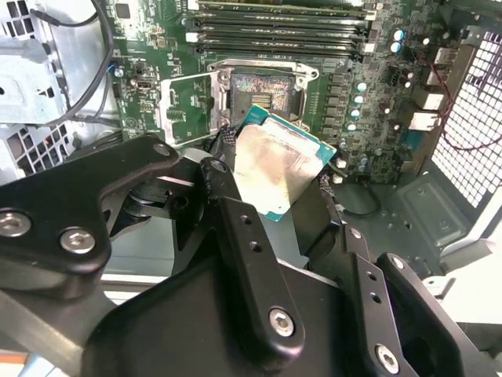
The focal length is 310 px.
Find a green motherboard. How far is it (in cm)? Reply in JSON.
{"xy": [328, 64], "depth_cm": 28.1}
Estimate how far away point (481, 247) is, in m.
0.22
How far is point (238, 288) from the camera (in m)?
0.07
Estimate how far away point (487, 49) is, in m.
0.23
